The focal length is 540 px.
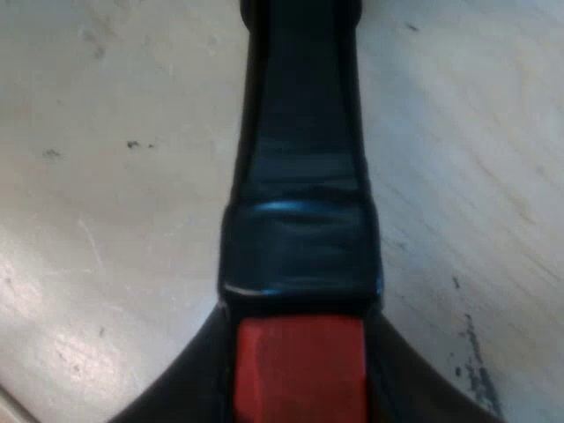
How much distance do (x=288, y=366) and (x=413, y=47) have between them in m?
0.146

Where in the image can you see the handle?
(300,176)

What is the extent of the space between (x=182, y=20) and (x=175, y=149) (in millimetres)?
50

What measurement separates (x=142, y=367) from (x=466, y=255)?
0.107 metres

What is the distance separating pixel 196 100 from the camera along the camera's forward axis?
0.615 ft

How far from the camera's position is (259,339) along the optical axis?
0.280 ft

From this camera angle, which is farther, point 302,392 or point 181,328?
point 181,328

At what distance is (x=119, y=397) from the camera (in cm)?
16.2

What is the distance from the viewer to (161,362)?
0.165 m

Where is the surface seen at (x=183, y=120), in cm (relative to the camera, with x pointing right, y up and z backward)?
(-3.6, 3.5, -18.5)

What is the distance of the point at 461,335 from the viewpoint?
0.168 meters

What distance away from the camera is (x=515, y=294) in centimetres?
17.1

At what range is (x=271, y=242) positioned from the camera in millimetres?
95

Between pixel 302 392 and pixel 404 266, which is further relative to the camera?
pixel 404 266

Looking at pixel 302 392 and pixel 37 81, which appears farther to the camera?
pixel 37 81

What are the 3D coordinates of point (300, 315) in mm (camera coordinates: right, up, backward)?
(2, -16, -89)

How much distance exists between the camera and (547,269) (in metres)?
0.173
